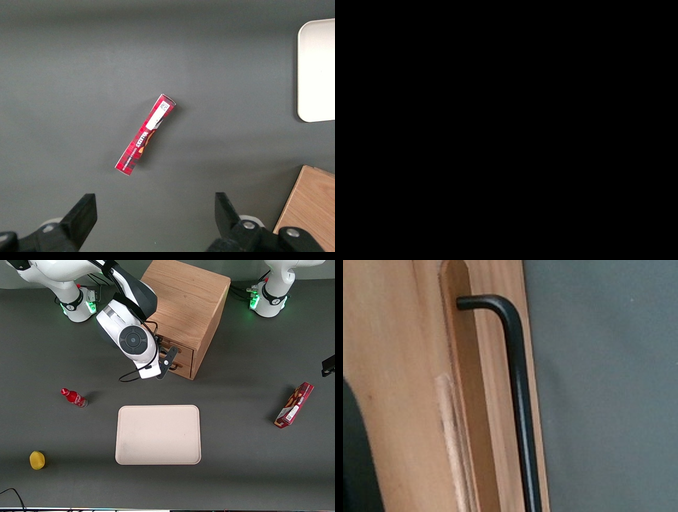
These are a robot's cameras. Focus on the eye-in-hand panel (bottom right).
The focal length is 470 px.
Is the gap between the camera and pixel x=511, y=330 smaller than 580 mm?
yep
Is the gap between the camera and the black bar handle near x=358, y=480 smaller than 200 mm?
yep
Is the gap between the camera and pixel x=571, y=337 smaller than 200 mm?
nope
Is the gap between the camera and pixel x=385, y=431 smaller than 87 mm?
nope
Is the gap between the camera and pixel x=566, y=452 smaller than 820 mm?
yep
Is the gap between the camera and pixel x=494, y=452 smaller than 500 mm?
yep
